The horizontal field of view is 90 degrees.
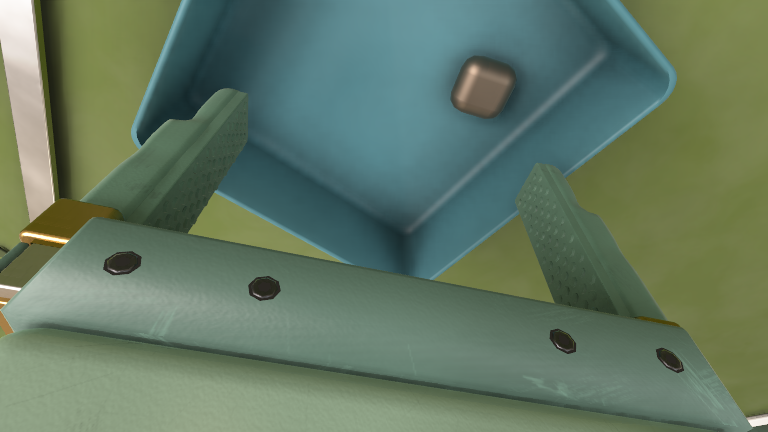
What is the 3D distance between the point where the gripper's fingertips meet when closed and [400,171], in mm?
80

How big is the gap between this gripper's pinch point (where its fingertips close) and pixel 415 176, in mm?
83

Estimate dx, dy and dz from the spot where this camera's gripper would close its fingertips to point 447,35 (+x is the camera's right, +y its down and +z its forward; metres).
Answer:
(0.027, -0.060, 0.032)

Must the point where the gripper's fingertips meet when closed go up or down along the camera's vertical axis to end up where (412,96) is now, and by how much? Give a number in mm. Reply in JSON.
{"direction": "up", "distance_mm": 37}

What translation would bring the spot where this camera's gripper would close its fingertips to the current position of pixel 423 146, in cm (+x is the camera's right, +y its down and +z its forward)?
(1.9, -1.4, 6.9)

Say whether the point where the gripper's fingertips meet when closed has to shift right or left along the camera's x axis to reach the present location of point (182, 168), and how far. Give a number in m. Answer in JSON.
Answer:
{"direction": "left", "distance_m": 0.054}

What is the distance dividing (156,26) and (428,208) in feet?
0.57

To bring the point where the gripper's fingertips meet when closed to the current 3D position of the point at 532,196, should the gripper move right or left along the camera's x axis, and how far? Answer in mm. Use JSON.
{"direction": "right", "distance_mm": 53}

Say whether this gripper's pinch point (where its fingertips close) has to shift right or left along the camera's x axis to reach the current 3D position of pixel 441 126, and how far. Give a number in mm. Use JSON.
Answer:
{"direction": "right", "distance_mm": 28}

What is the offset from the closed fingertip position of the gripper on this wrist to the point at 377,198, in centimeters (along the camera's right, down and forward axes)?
(-0.8, 1.4, 9.3)

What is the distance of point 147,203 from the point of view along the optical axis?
85 millimetres

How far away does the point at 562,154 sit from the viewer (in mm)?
175

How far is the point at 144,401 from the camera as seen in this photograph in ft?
0.14

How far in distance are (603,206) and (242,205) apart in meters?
0.22

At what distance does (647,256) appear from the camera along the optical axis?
272 millimetres

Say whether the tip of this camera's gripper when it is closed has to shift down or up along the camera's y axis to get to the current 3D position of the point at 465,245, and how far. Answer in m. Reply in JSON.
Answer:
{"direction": "down", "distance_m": 0.041}

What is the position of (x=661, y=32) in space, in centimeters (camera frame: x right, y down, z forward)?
(13.1, -8.7, 18.2)

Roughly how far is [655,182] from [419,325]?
23.8 cm

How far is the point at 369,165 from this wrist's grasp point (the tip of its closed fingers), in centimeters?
7.9

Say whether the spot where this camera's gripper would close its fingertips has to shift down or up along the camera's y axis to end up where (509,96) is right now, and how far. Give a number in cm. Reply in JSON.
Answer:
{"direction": "up", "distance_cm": 3.3}
